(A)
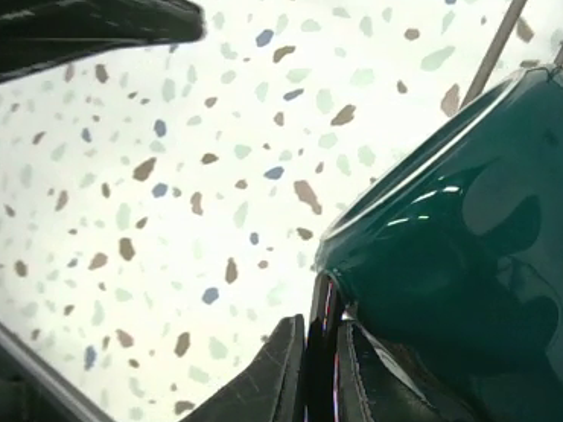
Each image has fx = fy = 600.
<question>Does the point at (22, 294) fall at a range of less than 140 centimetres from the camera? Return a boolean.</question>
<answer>True</answer>
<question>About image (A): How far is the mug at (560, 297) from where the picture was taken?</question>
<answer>Around 11.5 centimetres.</answer>
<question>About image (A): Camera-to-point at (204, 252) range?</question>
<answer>Around 46.3 centimetres.</answer>
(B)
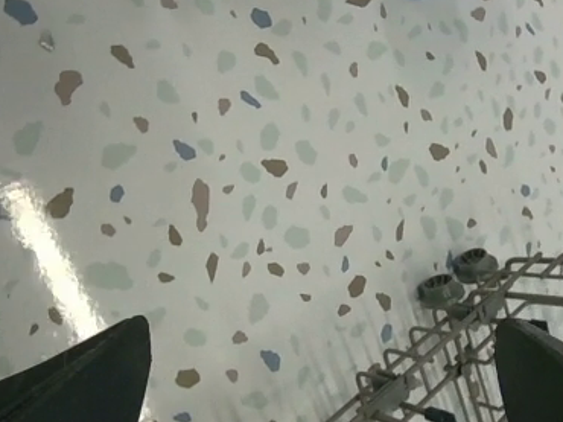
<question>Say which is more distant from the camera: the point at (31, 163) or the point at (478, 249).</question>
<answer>The point at (478, 249).</answer>
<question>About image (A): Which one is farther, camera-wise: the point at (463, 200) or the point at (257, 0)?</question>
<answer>The point at (257, 0).</answer>
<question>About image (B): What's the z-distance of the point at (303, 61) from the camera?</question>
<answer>Around 41.9 centimetres.</answer>
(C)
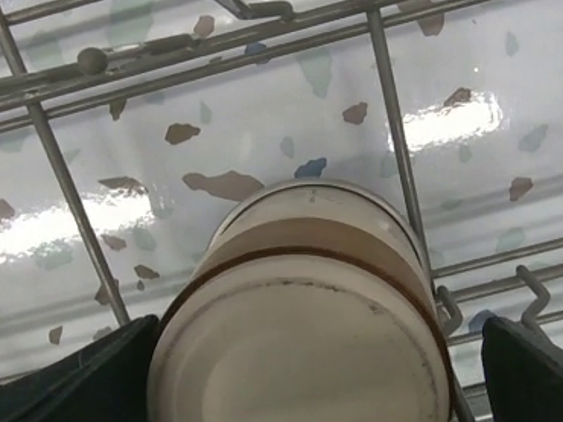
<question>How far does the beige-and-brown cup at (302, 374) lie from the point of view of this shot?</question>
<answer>Around 11.7 centimetres.</answer>
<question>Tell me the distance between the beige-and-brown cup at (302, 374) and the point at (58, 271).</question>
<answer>Around 16.8 centimetres.</answer>
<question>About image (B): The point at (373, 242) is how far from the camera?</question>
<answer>Around 45.3 centimetres.</answer>
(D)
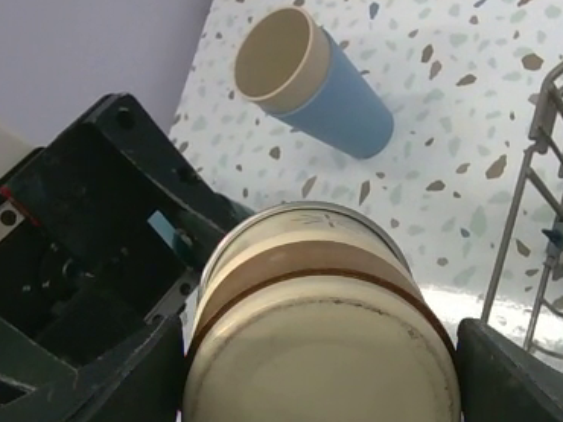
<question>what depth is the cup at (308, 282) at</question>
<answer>Around 12.9 centimetres.</answer>
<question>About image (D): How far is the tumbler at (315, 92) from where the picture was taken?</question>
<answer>Around 50.4 centimetres.</answer>
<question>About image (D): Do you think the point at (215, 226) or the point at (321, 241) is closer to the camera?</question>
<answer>The point at (321, 241).</answer>
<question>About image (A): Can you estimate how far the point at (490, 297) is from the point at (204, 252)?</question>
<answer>Around 36.0 centimetres.</answer>
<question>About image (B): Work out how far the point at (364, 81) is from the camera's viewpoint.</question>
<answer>Around 44.9 centimetres.</answer>
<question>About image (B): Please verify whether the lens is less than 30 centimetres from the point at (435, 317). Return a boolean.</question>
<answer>False</answer>
